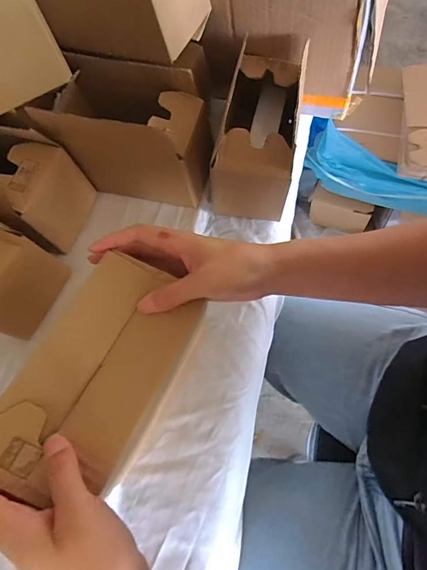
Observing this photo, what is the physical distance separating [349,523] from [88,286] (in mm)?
400

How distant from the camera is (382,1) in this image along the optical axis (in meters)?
0.395

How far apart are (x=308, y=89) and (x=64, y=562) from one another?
542mm

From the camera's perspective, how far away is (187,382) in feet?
1.587

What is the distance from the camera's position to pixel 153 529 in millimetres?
445

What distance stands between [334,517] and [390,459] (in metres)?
0.144

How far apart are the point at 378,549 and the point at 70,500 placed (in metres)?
0.355

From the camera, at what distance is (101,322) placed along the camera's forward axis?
1.122 feet

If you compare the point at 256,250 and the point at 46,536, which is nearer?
the point at 46,536

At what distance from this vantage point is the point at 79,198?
0.534 meters

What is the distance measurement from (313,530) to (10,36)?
61.5 centimetres

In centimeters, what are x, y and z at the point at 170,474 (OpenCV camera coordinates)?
(-3.9, 18.1, 45.6)

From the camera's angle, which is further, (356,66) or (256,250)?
(356,66)

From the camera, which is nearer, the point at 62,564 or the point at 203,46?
the point at 62,564

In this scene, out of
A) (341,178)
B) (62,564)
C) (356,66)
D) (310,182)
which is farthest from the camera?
(310,182)

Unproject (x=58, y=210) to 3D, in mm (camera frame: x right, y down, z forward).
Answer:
(-188, -97, 499)

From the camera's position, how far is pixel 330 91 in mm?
517

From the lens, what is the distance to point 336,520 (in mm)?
513

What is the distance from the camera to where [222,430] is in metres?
0.461

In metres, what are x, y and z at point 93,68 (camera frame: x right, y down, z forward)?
(-0.142, -0.257, 0.444)

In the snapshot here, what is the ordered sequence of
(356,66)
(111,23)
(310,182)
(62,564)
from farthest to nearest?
(310,182) → (356,66) → (111,23) → (62,564)

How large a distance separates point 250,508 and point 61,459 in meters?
0.328

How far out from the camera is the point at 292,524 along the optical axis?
1.740 ft
